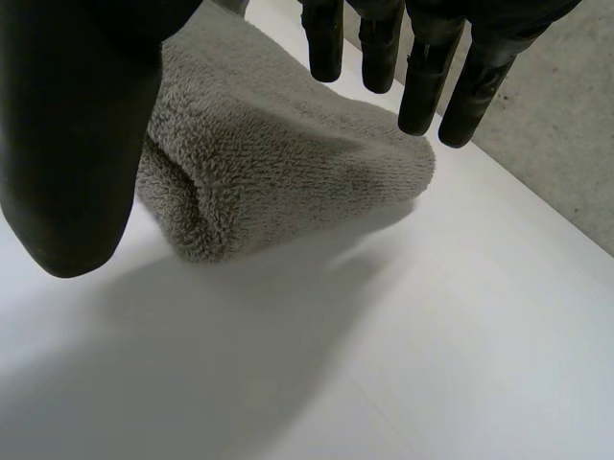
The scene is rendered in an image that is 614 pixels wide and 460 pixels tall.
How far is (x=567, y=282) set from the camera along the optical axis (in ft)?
1.37

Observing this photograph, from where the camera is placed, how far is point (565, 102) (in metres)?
0.52

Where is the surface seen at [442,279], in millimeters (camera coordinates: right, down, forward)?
(122, 46, 330)

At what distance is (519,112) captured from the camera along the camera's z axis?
56.0 centimetres

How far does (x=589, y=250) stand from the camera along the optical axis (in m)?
0.51

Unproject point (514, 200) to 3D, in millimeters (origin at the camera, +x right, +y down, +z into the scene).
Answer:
(286, -35, 509)

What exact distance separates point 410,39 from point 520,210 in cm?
33.7

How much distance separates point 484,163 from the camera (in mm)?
556

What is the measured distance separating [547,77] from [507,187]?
16.6cm

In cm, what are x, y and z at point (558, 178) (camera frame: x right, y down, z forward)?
(37.6, -7.1, 55.2)

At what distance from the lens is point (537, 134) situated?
0.55 m

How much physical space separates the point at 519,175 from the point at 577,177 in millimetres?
73

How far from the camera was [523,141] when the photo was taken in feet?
1.86

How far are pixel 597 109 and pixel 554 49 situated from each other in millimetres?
101

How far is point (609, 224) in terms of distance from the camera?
531 mm

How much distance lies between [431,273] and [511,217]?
0.21 m

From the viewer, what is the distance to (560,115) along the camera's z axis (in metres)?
0.53

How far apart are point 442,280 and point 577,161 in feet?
1.20
